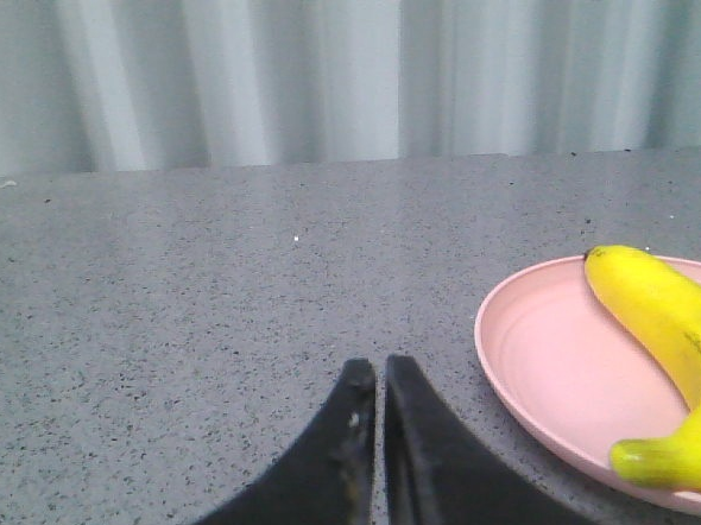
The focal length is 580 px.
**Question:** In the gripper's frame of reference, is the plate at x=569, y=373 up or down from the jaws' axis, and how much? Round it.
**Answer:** 10 centimeters down

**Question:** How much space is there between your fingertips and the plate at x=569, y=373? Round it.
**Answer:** about 23 centimeters

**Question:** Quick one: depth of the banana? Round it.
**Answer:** about 28 centimeters

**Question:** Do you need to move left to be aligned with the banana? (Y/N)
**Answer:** N

